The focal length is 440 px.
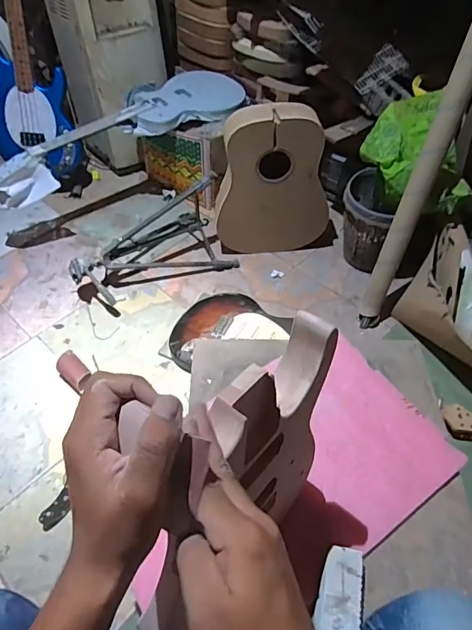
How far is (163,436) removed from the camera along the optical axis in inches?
10.11

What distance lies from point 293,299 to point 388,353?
26.23 inches

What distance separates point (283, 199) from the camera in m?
1.42

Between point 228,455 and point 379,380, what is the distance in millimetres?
506

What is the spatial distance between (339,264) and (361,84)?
0.57m

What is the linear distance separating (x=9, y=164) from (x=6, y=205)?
13.1 centimetres

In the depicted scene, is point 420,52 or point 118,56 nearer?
point 420,52

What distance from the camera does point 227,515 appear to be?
0.877ft

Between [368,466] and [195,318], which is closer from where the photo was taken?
[368,466]

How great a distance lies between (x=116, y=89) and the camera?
1612mm

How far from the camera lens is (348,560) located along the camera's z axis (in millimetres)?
604

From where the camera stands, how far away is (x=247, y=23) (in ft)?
5.17

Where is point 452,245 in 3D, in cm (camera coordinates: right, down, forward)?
(61.1, -19.6, 124.5)

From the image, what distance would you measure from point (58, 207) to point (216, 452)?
5.465 feet

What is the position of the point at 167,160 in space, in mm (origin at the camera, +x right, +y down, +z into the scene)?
(-257, -580, 1656)

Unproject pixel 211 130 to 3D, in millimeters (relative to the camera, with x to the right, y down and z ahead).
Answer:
(-86, -647, 1548)

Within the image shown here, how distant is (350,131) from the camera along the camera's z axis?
1.44 meters

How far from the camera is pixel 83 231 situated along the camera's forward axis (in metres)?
1.65

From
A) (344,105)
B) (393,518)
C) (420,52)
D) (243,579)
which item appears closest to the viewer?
(243,579)

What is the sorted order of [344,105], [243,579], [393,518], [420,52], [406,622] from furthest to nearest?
[344,105] > [420,52] > [393,518] > [406,622] > [243,579]

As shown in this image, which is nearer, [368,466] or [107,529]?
[107,529]

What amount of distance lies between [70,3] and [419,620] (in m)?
1.85

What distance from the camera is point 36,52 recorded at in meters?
2.06
